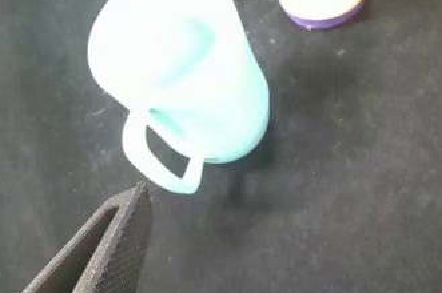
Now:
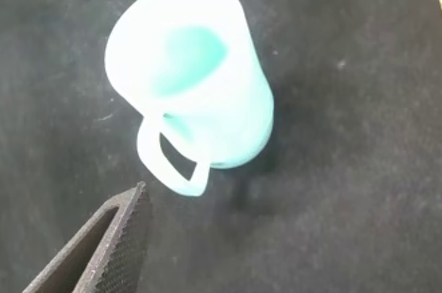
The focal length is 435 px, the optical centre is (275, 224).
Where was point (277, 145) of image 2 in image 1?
[274, 138]
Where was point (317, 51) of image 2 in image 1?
[315, 38]
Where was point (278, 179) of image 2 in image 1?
[275, 173]
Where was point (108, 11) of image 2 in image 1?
[100, 0]
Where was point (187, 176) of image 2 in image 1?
[179, 173]
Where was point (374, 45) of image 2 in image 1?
[376, 31]
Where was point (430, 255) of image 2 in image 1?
[435, 252]
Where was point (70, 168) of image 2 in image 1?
[63, 165]
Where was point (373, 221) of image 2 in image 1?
[375, 218]
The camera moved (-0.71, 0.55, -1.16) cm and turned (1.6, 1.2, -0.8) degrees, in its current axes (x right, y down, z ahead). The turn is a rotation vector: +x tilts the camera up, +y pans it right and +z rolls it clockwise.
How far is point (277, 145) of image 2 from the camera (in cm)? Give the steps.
Same point in image 1: (274, 138)
Lens distortion: small
With the camera's turn undone = (274, 138) rotated by (-1.6, -1.2, 0.8) degrees = (266, 150)
Shift in x = 266 − 277 = -11 px
Pixels from centre = 266 − 275 = -9 px
Depth = (focal length × move right − pixels from centre × move ahead) ÷ shift = (435 × (-0.71) − (-9) × (-1.16)) ÷ (-11) = (-308.85 − 10.44) ÷ (-11) = -319.29 ÷ (-11) = 29.0 cm
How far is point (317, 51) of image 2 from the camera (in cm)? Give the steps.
Same point in image 1: (315, 38)
Lens distortion: small
With the camera's turn undone = (315, 38) rotated by (-1.6, -1.2, 0.8) degrees = (308, 53)
Shift in x = 308 − 317 = -9 px, too small to triangulate
Depth by eye ≈ 31.2 cm
